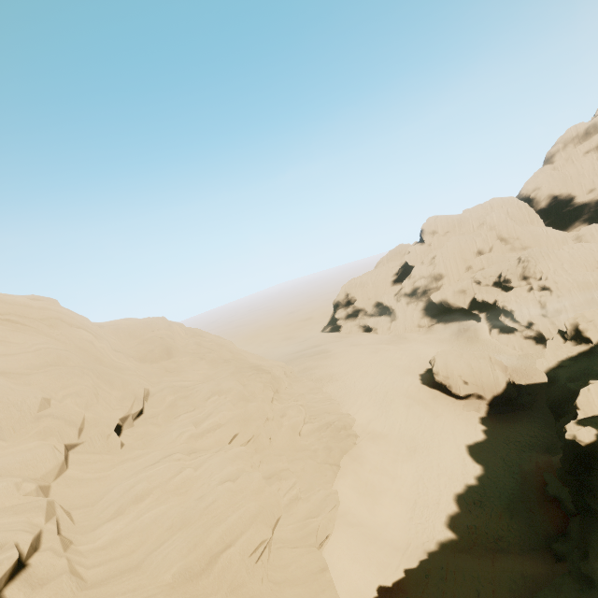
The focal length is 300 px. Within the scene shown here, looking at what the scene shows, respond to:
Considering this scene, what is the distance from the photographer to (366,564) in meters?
19.0

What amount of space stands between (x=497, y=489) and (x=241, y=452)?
23.3 metres

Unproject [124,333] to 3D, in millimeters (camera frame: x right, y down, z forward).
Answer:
(-15417, 3017, 26453)

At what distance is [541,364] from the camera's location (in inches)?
1137

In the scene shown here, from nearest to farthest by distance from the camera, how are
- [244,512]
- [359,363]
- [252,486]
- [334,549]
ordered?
[244,512]
[252,486]
[334,549]
[359,363]

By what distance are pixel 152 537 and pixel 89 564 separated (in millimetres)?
1929

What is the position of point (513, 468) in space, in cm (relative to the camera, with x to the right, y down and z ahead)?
(1945, 1538, 2712)

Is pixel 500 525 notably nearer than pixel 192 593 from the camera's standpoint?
No

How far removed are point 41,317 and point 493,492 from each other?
122 ft

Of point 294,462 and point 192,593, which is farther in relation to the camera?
point 294,462

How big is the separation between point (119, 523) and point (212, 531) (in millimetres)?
3480

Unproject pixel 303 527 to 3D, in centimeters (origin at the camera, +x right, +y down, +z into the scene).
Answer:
(25, 1372, 1795)

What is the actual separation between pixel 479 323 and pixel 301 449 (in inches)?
1977

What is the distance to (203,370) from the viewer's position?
27.2 metres

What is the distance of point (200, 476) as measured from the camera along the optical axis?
14117 millimetres

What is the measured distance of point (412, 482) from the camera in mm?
27594

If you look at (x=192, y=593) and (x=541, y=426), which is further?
(x=541, y=426)

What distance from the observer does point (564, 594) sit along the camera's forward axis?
1416 centimetres

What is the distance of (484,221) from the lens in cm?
7894

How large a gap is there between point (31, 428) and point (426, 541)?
2591 centimetres

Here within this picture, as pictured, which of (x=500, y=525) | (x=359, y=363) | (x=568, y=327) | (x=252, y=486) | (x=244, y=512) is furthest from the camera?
(x=359, y=363)

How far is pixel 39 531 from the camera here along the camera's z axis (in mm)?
8953

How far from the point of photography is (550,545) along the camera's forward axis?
65.7ft
